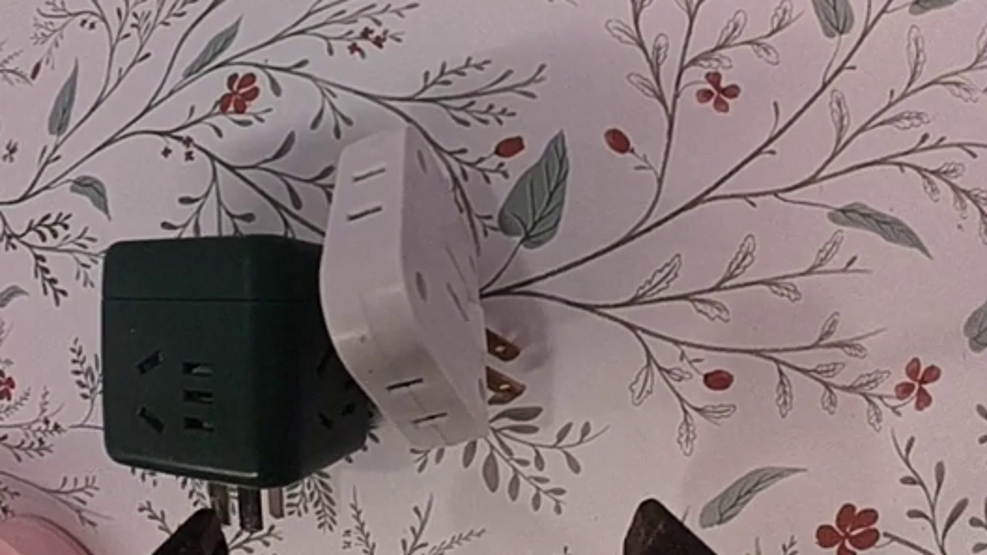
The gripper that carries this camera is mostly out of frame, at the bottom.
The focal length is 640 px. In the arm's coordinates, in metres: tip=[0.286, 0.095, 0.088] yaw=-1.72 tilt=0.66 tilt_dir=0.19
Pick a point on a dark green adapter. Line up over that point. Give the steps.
Dark green adapter: at (230, 389)
Where the gripper would land: (495, 452)
Gap right in the image ~ -0.048 m
Gap up in the image ~ 0.022 m
Image right, in the arm's axes = (cos(yaw), sin(yaw)) = (cos(-1.72), sin(-1.72)) = (-0.149, -0.989)
Image up, in the arm's axes = (-sin(yaw), cos(yaw)) = (0.989, -0.149)
Move = gap right * image right + gap up * image up = -0.048 * (-0.149, -0.989) + 0.022 * (0.989, -0.149) = (0.029, 0.044) m
Goal = tip + move = (0.286, 0.095) + (0.029, 0.044) = (0.315, 0.139) m
Length of the move = sqrt(0.029**2 + 0.044**2) = 0.053 m
Lined up before the move (within 0.02 m)? 0.053 >= 0.02, so no
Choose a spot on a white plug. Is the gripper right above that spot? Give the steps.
White plug: at (400, 286)
Where the gripper would land: (495, 452)
Gap right in the image ~ -0.004 m
Gap up in the image ~ 0.043 m
Image right, in the arm's axes = (cos(yaw), sin(yaw)) = (cos(-1.72), sin(-1.72)) = (-0.149, -0.989)
Image up, in the arm's axes = (-sin(yaw), cos(yaw)) = (0.989, -0.149)
Move = gap right * image right + gap up * image up = -0.004 * (-0.149, -0.989) + 0.043 * (0.989, -0.149) = (0.043, -0.002) m
Goal = tip + move = (0.286, 0.095) + (0.043, -0.002) = (0.329, 0.093) m
Length of the move = sqrt(0.043**2 + (-0.002)**2) = 0.043 m
Lined up (within 0.02 m)? 0.043 >= 0.02, so no
